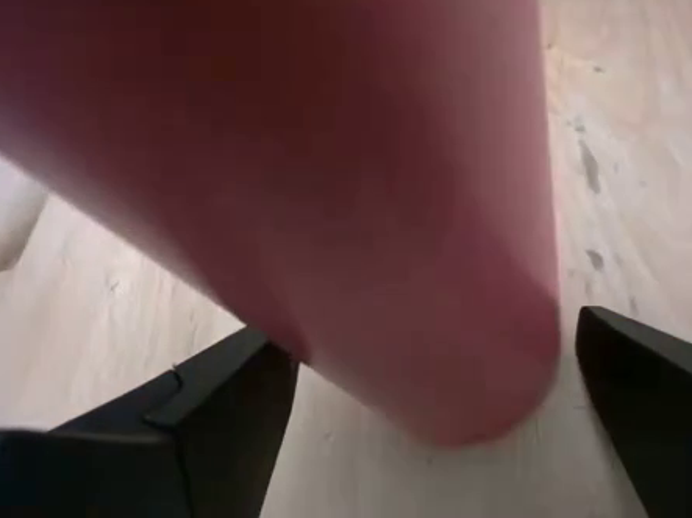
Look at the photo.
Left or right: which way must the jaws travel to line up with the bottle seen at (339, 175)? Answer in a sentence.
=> In this image, the bottle seen at (339, 175) sits on the gripper's left.
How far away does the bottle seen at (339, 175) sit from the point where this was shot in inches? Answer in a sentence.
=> Along the camera's viewing axis, the bottle seen at (339, 175) is 1.9 inches out.
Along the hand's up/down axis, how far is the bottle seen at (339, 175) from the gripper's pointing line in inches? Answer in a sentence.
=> To line the gripper up with the bottle seen at (339, 175) in its own frame, it must move 1.8 inches up.
